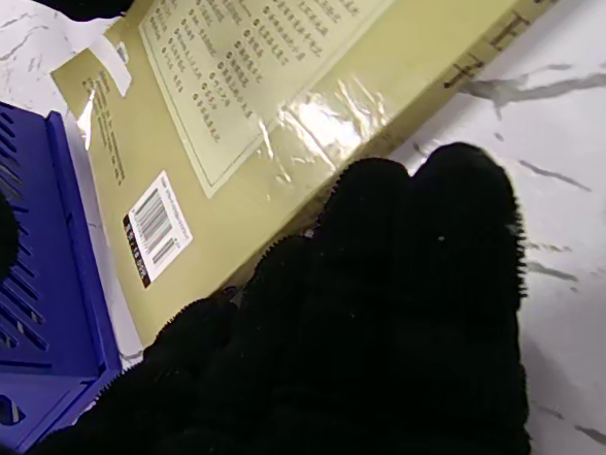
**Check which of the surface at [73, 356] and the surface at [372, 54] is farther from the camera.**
the surface at [73, 356]

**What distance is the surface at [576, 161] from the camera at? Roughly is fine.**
12 centimetres

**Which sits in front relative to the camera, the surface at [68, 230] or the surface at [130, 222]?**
the surface at [130, 222]

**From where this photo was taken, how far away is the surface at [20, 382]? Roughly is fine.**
18 centimetres

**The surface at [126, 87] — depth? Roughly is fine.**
21 centimetres

